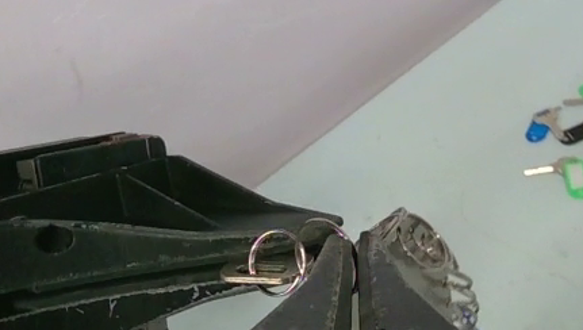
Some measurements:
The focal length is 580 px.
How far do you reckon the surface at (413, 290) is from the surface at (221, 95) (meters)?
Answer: 0.67 meters.
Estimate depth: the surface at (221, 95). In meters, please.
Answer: 0.76 meters.
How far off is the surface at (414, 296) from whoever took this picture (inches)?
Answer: 4 inches.
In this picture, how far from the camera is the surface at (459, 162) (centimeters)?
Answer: 62 centimeters.
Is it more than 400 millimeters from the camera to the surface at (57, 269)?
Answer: Nope.
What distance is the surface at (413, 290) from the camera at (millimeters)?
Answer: 101 millimeters.
